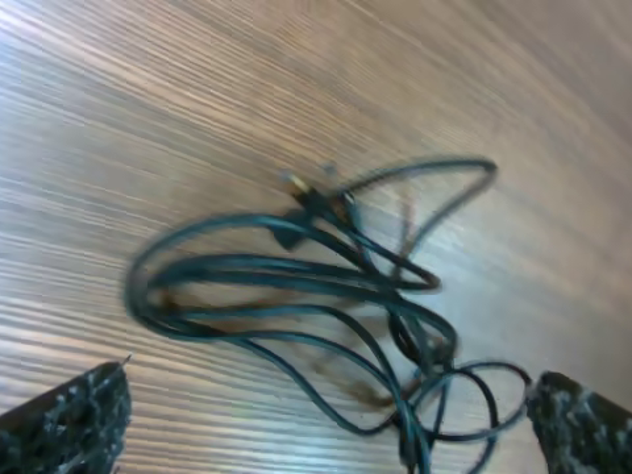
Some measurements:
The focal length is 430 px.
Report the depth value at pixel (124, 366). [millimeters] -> 252
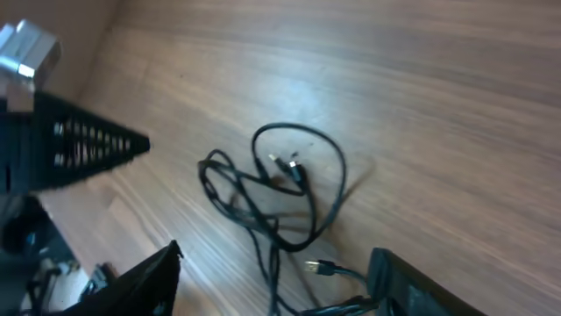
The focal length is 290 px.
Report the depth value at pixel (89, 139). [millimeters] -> 205
